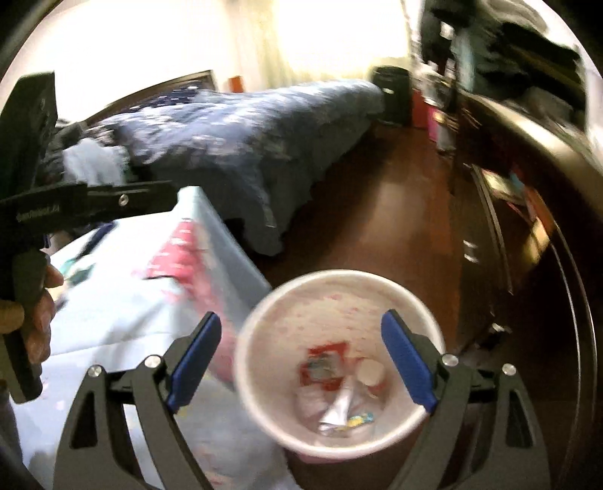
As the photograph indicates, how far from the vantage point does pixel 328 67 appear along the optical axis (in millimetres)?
2294

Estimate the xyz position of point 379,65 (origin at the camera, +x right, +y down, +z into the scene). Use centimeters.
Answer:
(92.0, -221.6, 199.1)

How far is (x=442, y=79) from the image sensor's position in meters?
1.108

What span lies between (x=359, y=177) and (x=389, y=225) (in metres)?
0.523

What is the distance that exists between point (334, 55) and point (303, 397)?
329.7 centimetres

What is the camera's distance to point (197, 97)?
1.876m

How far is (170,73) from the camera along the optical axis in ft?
5.887

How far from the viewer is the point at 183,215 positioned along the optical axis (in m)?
0.312

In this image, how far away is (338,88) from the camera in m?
0.931

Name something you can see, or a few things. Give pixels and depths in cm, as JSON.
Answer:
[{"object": "bin", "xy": [263, 362], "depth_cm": 27.2}]

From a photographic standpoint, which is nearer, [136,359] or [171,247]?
[136,359]

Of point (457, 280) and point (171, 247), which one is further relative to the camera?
point (457, 280)

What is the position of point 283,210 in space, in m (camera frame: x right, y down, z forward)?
(-0.065, -0.140, 0.806)

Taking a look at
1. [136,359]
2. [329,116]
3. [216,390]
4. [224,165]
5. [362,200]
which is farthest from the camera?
[362,200]

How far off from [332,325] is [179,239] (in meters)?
0.263

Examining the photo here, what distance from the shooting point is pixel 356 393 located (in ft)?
1.131

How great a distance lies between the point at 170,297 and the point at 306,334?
0.732ft

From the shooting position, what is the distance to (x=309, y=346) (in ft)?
1.206
